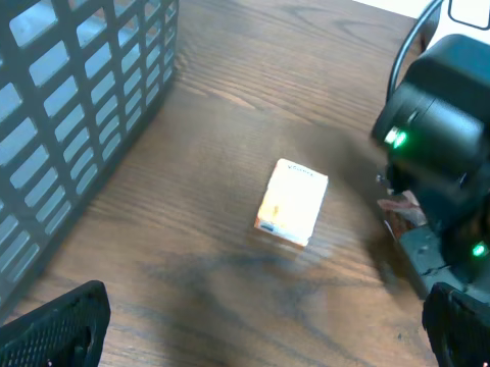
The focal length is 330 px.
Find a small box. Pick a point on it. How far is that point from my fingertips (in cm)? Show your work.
Where the fingertips would meet: pixel (262, 301), depth ≈ 9.5 cm
Small box: pixel (293, 199), depth ≈ 31.1 cm
Forward = object depth - fingertip depth = 31.1 - 9.5 = 21.6 cm
Right of the fingertips ≈ 2.7 cm
Down from the fingertips ≈ -2.0 cm
Total distance = √(forward² + right² + down²) = √(21.6² + 2.7² + (-2.0)²) = 21.9 cm
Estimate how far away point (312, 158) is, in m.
0.372
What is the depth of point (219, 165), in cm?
34.4
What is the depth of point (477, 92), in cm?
13.5
